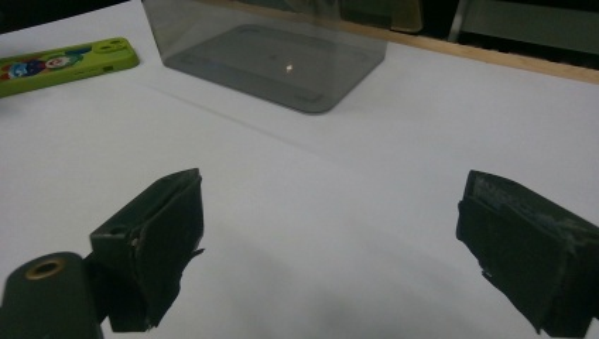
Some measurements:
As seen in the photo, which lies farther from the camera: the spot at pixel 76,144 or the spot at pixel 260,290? The spot at pixel 76,144 is deeper.
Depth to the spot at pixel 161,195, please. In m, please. I'd estimate 0.074 m.
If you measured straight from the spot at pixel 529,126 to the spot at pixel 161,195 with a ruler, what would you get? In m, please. I'd say 0.296 m.
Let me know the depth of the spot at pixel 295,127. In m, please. 0.263 m or so.
